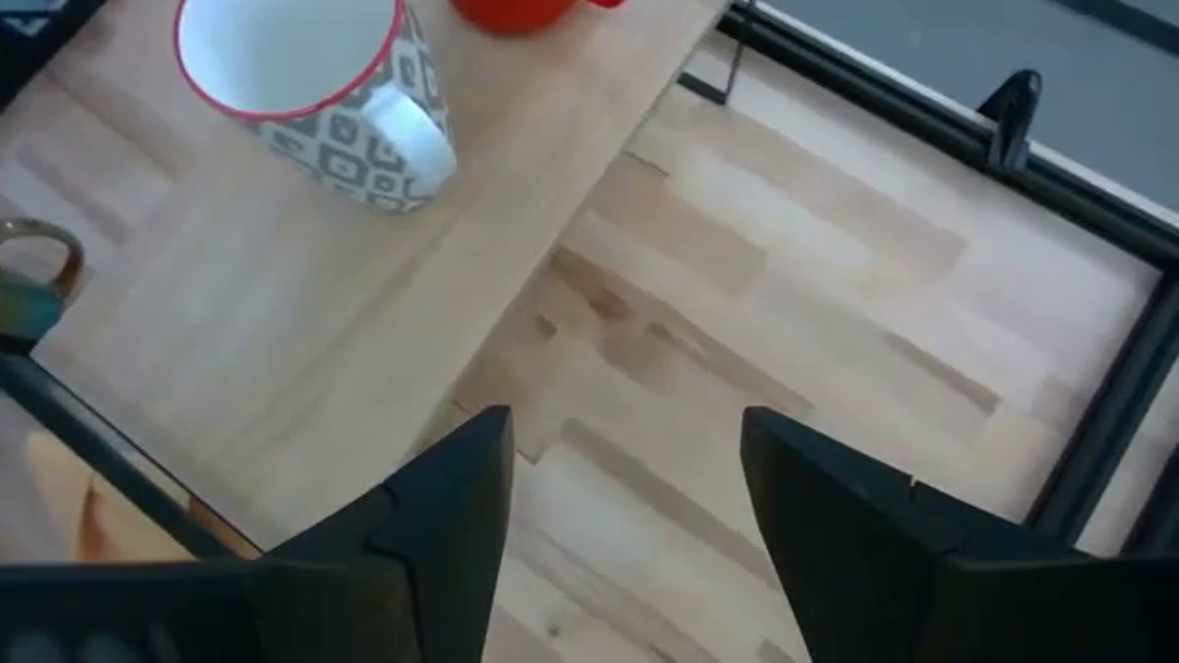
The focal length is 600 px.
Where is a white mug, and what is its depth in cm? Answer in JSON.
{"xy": [314, 67], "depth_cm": 20.6}
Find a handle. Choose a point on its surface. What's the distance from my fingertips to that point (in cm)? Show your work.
Where the fingertips would meet: pixel (647, 435), depth ≈ 10.9 cm
Handle: pixel (402, 122), depth ≈ 21.3 cm
Forward = object depth − fingertip depth = 21.3 − 10.9 = 10.4 cm
Right of the fingertips ≈ -7.7 cm
Down from the fingertips ≈ -9.4 cm
Straight-line distance = √(forward² + right² + down²) = √(10.4² + (-7.7)² + (-9.4)²) = 16.0 cm
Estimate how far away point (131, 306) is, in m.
0.304
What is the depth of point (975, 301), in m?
0.419
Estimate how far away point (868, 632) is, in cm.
7.1
